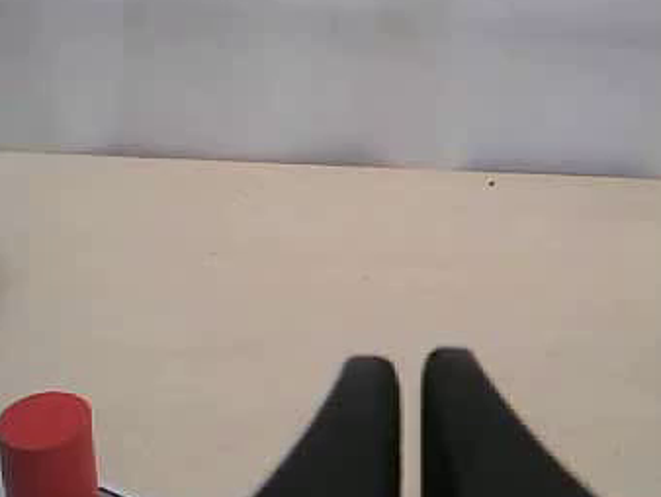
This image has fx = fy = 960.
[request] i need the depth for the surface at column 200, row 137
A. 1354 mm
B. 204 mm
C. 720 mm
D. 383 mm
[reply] C. 720 mm
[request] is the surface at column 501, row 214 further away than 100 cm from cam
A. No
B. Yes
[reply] A. No
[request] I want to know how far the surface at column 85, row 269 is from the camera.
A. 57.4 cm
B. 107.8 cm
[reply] A. 57.4 cm
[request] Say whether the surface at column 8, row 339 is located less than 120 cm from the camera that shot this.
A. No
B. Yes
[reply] B. Yes
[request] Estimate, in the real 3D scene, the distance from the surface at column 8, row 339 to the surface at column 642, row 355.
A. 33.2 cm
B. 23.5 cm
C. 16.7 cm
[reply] A. 33.2 cm
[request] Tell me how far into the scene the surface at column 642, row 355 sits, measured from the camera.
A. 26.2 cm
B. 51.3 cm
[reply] B. 51.3 cm
